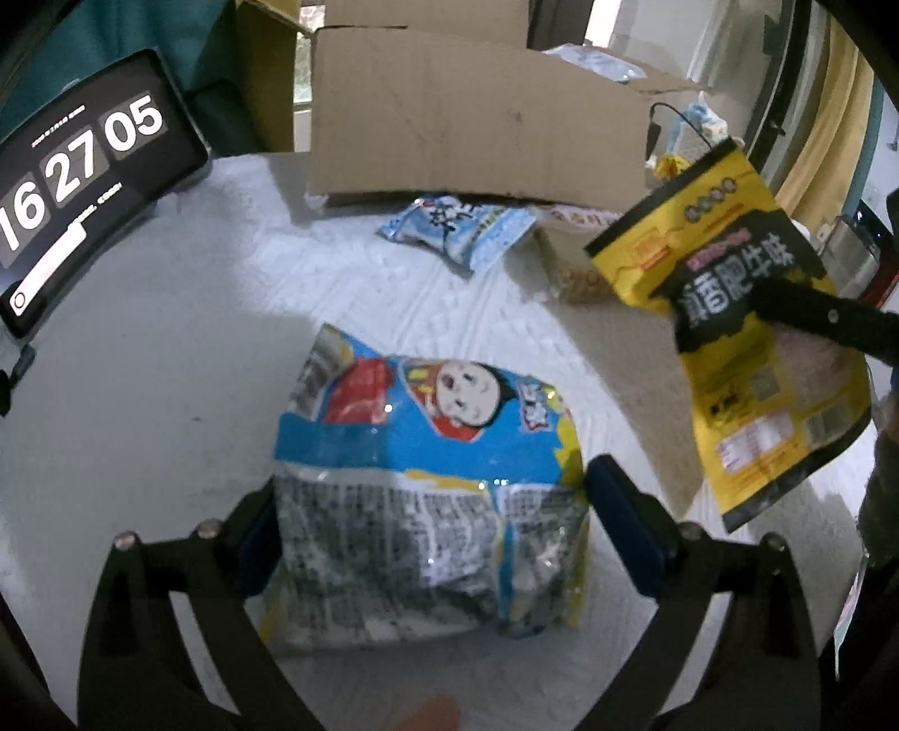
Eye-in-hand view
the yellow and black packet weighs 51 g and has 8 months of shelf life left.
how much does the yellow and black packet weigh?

51 g

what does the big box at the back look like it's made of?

brown cardboard

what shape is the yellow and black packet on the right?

it's a flat, roughly rectangular pouch.

Looking at the picture, what's the actual width of the cartoon child seen at (467,396), in metres?

My estimate is 0.027 metres.

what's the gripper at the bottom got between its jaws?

it's holding a blue and silver snack bag with a cartoon face on it.

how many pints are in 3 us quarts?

6 pints

